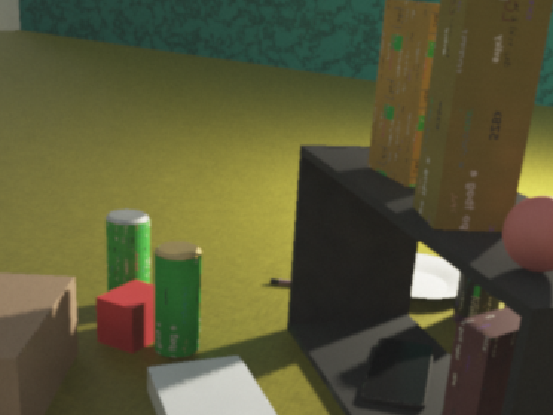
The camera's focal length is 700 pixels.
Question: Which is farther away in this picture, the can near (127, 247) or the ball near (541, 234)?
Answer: the can

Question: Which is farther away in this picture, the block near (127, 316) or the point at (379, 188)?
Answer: the block near (127, 316)

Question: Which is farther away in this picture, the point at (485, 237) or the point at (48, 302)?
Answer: the point at (48, 302)

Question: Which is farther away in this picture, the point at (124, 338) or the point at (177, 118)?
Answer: the point at (177, 118)

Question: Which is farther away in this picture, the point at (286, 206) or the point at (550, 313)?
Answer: the point at (286, 206)

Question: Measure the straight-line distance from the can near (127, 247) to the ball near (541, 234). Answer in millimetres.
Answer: about 591 millimetres

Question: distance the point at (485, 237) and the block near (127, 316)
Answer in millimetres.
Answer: about 460 millimetres

